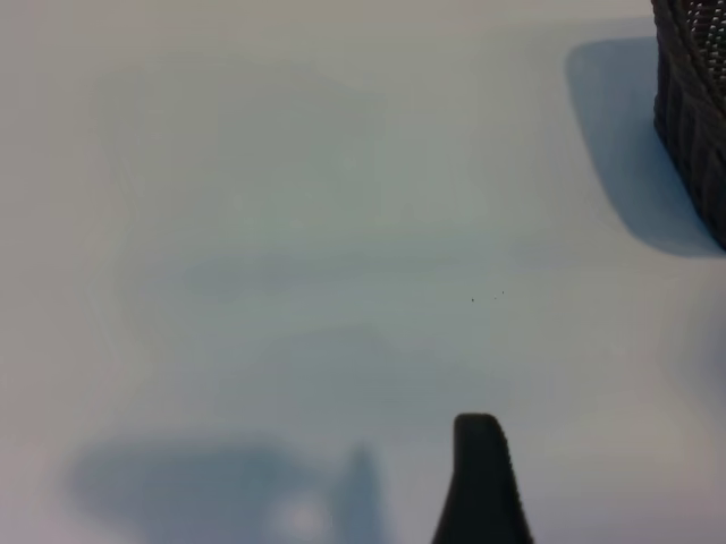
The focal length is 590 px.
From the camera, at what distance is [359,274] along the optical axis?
330mm

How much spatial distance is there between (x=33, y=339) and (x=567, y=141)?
335 mm

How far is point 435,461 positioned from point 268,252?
0.478 ft

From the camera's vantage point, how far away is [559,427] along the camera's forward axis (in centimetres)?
28.9

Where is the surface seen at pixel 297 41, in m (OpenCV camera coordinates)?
(-0.053, -0.157, 0.427)

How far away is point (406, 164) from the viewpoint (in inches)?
14.60

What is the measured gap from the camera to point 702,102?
29.4cm

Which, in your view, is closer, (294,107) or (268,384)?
(268,384)

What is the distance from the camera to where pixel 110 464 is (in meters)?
0.277

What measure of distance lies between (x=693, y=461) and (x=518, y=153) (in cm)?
19.9

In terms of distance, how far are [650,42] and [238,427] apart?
39.0cm

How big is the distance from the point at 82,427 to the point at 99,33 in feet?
0.942

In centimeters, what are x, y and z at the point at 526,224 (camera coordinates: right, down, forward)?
(9.3, -1.9, 35.0)

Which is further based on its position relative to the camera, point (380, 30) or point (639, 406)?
point (380, 30)

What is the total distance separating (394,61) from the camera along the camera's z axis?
418 millimetres

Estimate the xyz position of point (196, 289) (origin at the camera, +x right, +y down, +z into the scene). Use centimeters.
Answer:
(-9.6, 1.8, 32.4)

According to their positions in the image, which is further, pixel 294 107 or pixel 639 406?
pixel 294 107

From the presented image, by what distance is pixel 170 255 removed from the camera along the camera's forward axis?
0.334 metres

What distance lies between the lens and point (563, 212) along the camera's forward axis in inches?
13.96

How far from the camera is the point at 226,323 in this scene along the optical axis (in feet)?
1.030

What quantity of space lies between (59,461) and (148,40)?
0.291 metres
